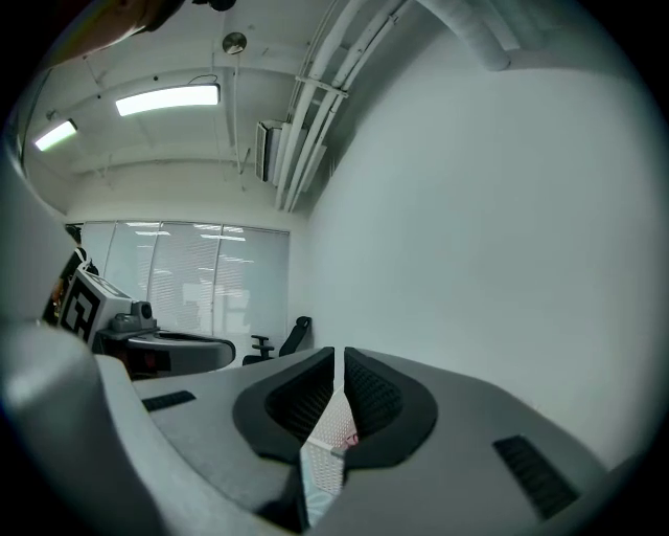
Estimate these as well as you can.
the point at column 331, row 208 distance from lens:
159cm
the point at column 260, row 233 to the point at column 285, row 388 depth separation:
223cm
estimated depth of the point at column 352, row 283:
110cm
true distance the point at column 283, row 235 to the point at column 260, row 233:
36cm
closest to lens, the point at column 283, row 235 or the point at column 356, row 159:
the point at column 356, row 159
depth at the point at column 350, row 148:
126cm
